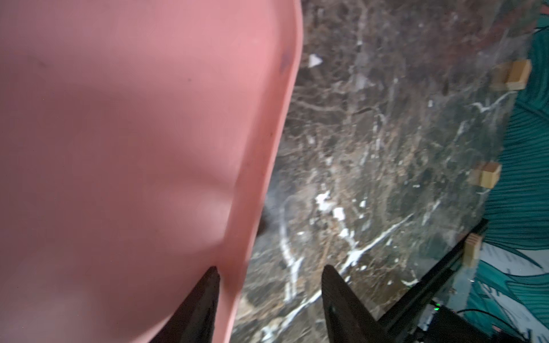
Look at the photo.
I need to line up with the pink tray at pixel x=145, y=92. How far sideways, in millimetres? Should be 43 mm left.
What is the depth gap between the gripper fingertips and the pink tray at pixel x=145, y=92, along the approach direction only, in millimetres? 12 mm.
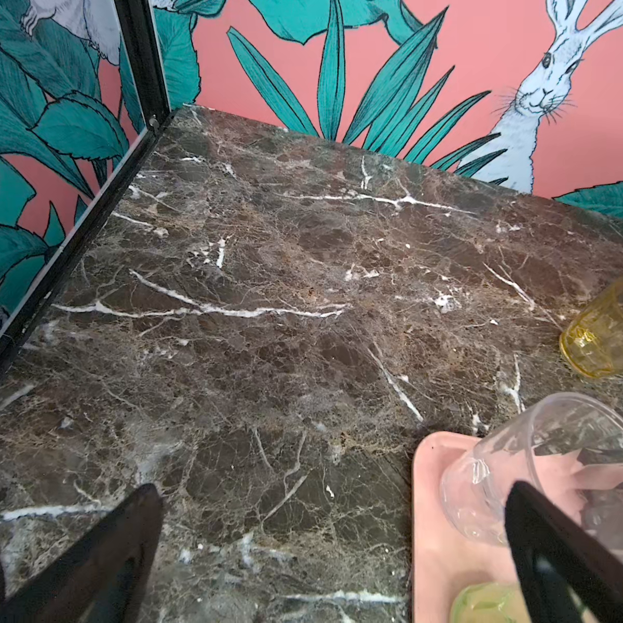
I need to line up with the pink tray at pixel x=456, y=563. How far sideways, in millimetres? Should be 104 mm right.
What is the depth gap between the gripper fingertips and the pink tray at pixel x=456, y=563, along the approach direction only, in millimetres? 100 mm.
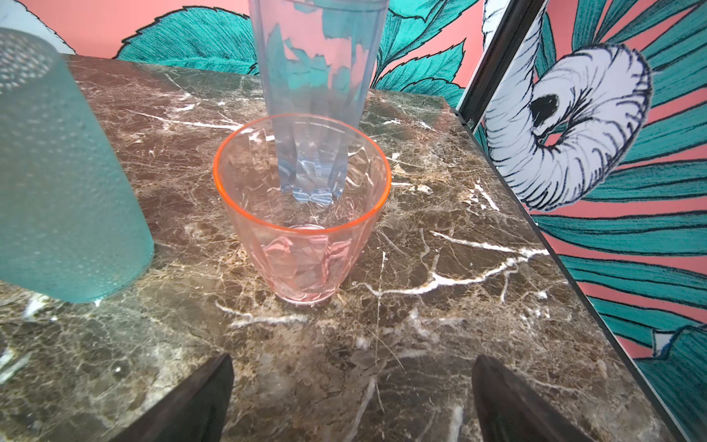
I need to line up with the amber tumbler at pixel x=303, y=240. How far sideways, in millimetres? Should be 17 mm left.
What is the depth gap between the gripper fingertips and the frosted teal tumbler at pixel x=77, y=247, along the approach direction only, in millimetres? 46 mm.
